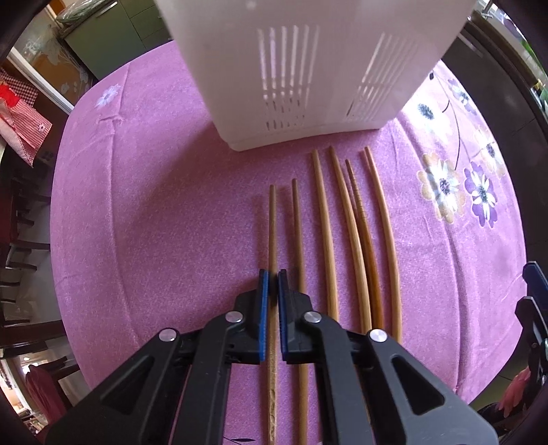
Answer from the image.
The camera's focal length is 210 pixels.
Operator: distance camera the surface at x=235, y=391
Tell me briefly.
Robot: About 11.9cm.
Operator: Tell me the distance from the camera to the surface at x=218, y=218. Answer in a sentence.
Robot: It's roughly 14.0cm from the lens.
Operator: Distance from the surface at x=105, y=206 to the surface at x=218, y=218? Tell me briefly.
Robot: Roughly 11.4cm in a straight line.
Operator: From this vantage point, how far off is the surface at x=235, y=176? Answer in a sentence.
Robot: The depth is 14.4cm.
